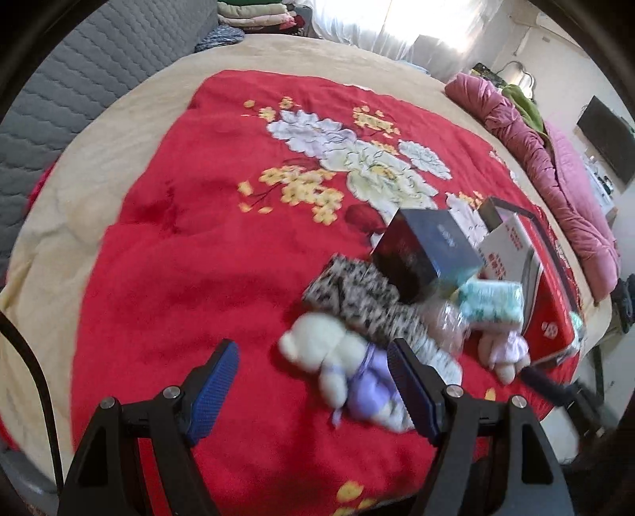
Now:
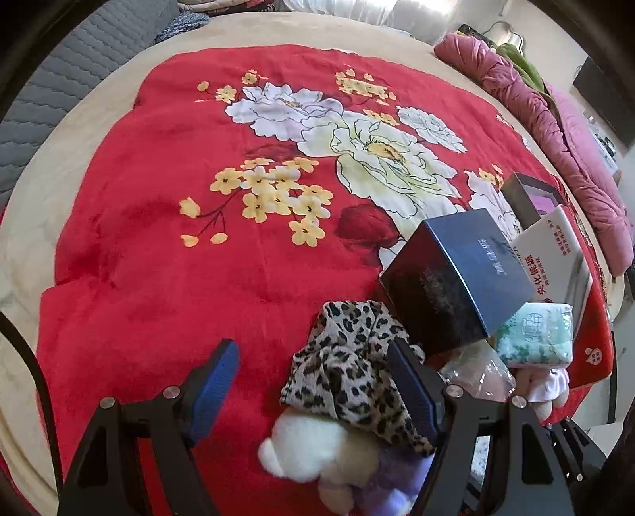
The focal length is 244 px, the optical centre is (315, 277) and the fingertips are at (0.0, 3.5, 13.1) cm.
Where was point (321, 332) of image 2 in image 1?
[329, 270]
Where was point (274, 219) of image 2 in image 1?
[303, 204]
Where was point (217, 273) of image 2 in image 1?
[262, 230]
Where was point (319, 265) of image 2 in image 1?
[331, 236]
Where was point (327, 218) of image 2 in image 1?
[338, 209]
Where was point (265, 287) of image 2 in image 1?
[294, 242]
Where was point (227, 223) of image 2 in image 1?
[271, 202]
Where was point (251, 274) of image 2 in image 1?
[285, 234]
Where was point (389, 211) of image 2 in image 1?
[381, 211]
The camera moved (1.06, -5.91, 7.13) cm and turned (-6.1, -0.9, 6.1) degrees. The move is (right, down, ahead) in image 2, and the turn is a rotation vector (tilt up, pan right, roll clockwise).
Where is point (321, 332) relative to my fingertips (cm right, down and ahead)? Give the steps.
In image 1: (329, 270)
Lens distortion: small
With the camera's turn undone = (329, 270) rotated by (6.1, 0.9, -6.1) degrees = (331, 242)
Disparity in y = 242 − 332 = -90 px
Pixels from centre = 242 − 277 = -35 px
Depth = (focal length × move down − pixels from centre × move ahead) ÷ disparity = (244 × (-5.91) − (-35) × 7.13) ÷ (-90) = (-1442.04 − (-249.55)) ÷ (-90) = -1192.49 ÷ (-90) = 13.2 cm
Right of the camera = (x − centre x) × depth ÷ focal length = (321 − 315) × 13.2 ÷ 244 = 0.3 cm
Down from the camera = (y − centre y) × depth ÷ focal length = (332 − 277) × 13.2 ÷ 244 = 3.0 cm
From the fingertips = (right, down, depth) − fingertips = (0.3, 3.0, 13.2) − (0.0, 3.5, 13.1) = (0.3, -0.5, 0.1) cm
Would the fingertips close on that exact spot? yes
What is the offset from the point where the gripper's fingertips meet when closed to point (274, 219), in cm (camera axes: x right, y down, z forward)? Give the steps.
In image 1: (303, 204)
Lens distortion: small
With the camera's turn undone = (303, 204) rotated by (6.1, 0.9, -6.1) degrees = (297, 176)
Disparity in y = 176 − 219 = -43 px
Pixels from centre = 176 − 277 = -101 px
Depth = (focal length × move down − pixels from centre × move ahead) ÷ disparity = (244 × (-5.91) − (-101) × 7.13) ÷ (-43) = (-1442.04 − (-720.13)) ÷ (-43) = -721.91 ÷ (-43) = 16.8 cm
Right of the camera = (x − centre x) × depth ÷ focal length = (274 − 315) × 16.8 ÷ 244 = -2.8 cm
Down from the camera = (y − centre y) × depth ÷ focal length = (219 − 277) × 16.8 ÷ 244 = -4.0 cm
From the fingertips = (right, down, depth) − fingertips = (-2.8, -4.0, 16.8) − (0.0, 3.5, 13.1) = (-2.8, -7.5, 3.7) cm
Would the fingertips close on that exact spot? no
